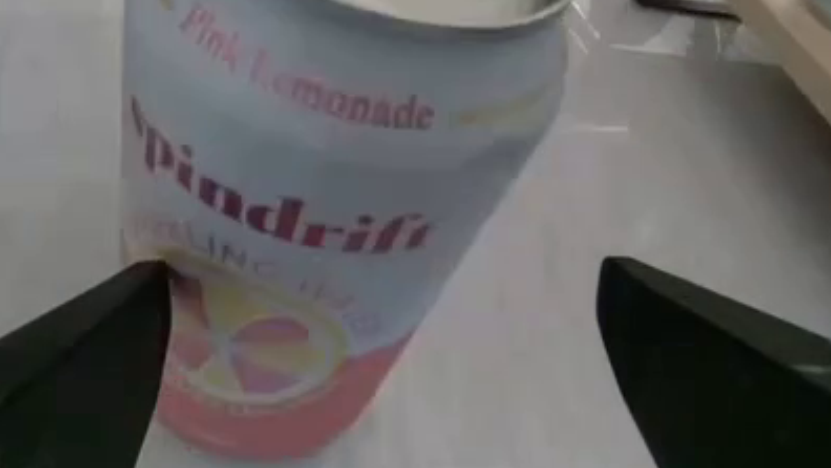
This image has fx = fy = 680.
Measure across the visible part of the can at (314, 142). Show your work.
True size ≈ 5.6 cm
Edges: (125, 52), (481, 222)
Apparent size = √((481 - 125)² + (222 - 52)²) = 395 px
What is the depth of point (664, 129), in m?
0.282
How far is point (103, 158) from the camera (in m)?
0.208
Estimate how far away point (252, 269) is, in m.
0.101
